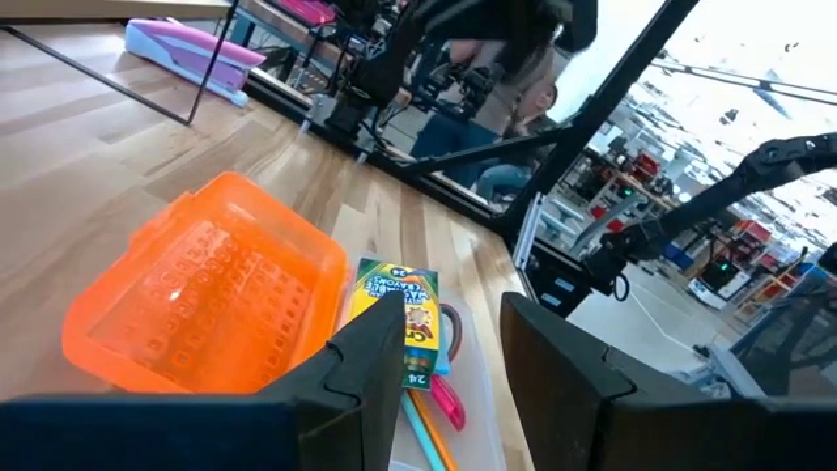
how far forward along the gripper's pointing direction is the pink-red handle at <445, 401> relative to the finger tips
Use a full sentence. In the gripper's forward direction, the gap from the tips to the pink-red handle at <445, 401> measures 18 centimeters.
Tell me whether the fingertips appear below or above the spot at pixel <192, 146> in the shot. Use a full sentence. The fingertips appear below the spot at pixel <192, 146> in the shot.
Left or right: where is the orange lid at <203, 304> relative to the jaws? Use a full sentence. To bring the tool in line with the orange lid at <203, 304>, nudge it left.
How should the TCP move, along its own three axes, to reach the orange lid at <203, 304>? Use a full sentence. The TCP reaches the orange lid at <203, 304> after a tool-frame translation of 17 centimeters left, 9 centimeters down and 17 centimeters forward.
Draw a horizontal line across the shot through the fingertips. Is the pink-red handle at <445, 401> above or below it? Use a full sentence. The pink-red handle at <445, 401> appears below the fingertips in the shot.
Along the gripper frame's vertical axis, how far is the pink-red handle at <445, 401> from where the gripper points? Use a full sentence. For the arm to point straight at the pink-red handle at <445, 401>, its up/down shift in the gripper's frame is 19 centimeters down.
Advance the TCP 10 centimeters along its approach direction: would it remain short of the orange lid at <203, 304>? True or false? true
